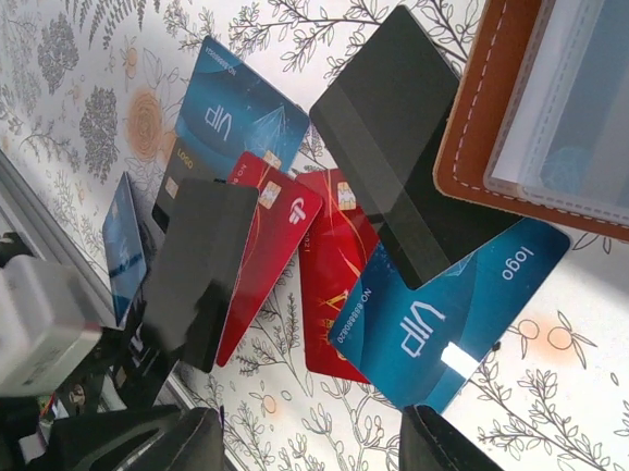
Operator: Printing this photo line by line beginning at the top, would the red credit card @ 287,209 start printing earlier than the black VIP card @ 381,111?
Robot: No
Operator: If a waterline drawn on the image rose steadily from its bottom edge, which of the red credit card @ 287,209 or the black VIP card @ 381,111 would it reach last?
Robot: The black VIP card
